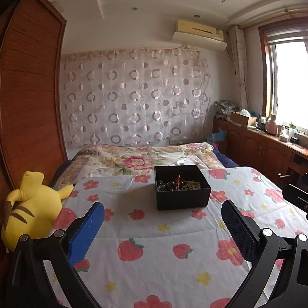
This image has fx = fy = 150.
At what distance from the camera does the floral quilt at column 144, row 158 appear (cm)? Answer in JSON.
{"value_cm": 129}
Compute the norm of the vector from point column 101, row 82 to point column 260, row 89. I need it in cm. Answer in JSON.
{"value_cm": 229}
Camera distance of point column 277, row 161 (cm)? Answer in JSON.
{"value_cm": 106}
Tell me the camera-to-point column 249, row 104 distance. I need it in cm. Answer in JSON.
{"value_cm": 182}
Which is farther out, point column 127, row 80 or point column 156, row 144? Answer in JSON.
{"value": "point column 156, row 144"}
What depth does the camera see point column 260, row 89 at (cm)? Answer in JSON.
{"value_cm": 154}
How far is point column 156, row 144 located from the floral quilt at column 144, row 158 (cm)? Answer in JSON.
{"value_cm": 102}
